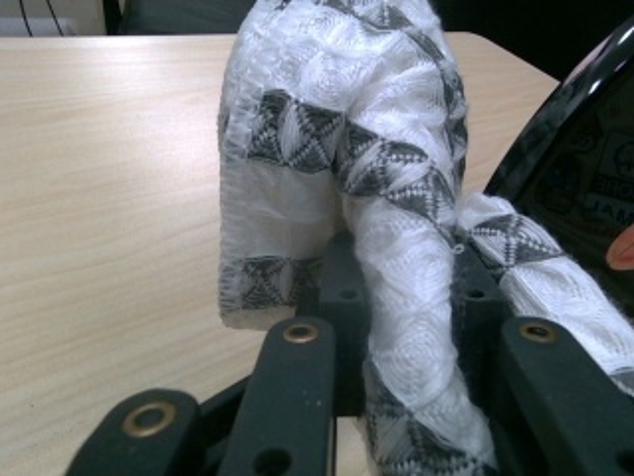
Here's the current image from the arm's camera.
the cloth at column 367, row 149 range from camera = 0.081m.
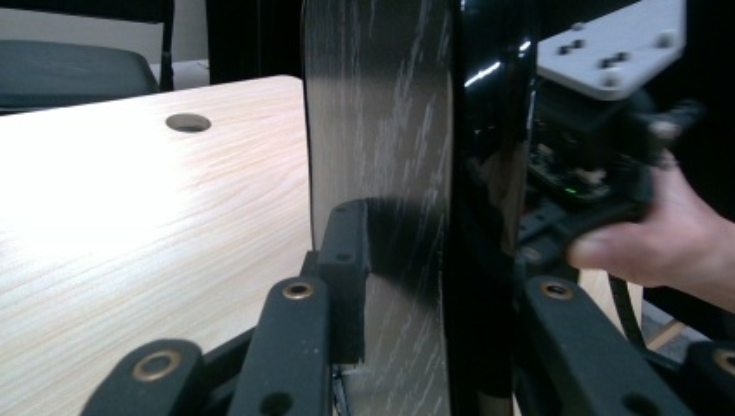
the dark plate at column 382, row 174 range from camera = 0.091m.
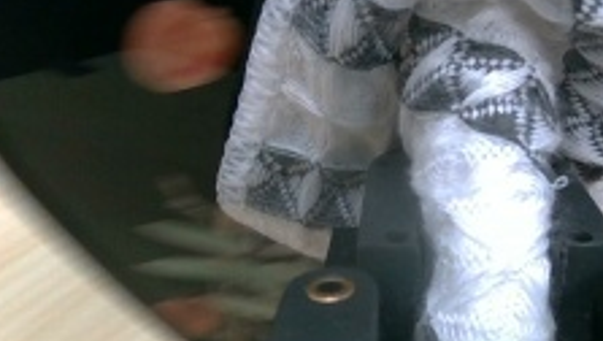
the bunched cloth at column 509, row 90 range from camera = 0.074m.
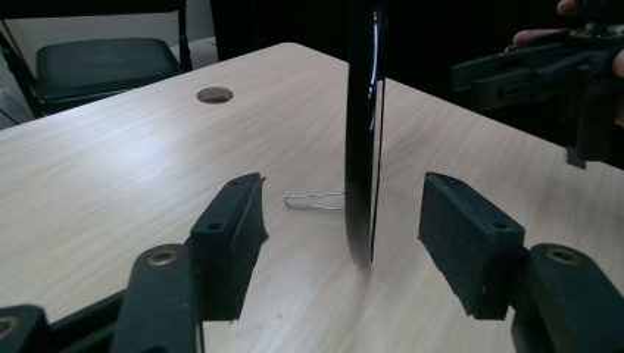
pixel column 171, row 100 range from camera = 0.427m.
